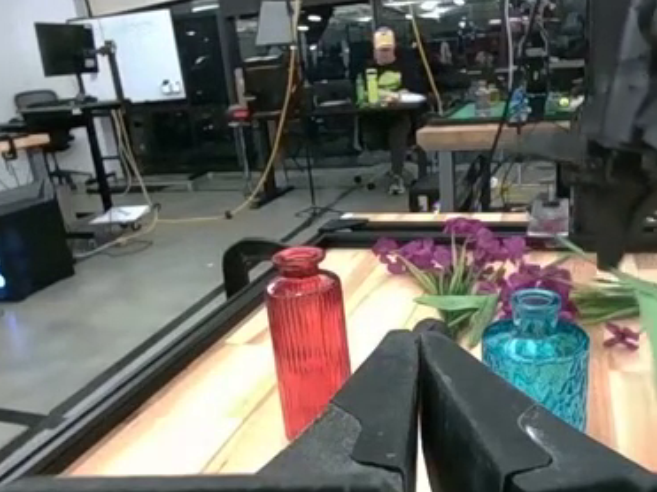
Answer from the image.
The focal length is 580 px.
how much distance between gripper fingers and the red vase at [303, 292]
A) 52.9 centimeters
B) 13.2 centimeters
C) 26.4 centimeters
D) 6.6 centimeters
C) 26.4 centimeters
Should the end effector go left or right so it's aligned with the blue vase at [535, 344]?
A) right
B) left
A) right
Measured only along the gripper's pointing direction, how far away from the fingertips is the blue vase at [535, 344]?
A) 19.8 centimeters
B) 4.2 centimeters
C) 43.2 centimeters
D) 9.1 centimeters
A) 19.8 centimeters
